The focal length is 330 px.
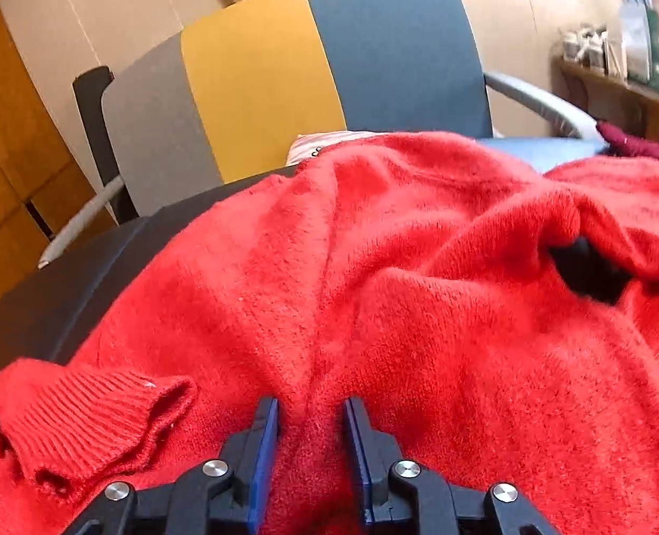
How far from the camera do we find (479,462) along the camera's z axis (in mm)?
83

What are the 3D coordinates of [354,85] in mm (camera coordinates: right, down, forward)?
(65, -449, 710)

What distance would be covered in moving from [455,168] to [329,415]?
18.1 cm

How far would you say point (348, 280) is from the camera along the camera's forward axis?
0.15 metres

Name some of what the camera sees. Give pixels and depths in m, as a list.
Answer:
- fuzzy red knit sweater (417, 289): 0.121 m

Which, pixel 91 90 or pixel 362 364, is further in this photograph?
pixel 91 90

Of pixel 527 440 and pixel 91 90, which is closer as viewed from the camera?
pixel 527 440

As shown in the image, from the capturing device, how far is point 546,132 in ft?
3.24

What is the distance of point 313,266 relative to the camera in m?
0.14

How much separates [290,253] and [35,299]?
496mm

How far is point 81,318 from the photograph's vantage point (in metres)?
0.26

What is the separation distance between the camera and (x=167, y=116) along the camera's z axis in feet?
2.61

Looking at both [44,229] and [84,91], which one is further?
[44,229]

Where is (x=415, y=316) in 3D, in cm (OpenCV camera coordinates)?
(3.2, 1.7, 11.6)

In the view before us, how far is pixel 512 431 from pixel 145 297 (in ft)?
0.59

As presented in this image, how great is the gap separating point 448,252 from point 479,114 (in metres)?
0.75

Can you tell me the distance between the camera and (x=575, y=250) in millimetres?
128

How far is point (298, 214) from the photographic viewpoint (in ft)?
0.56
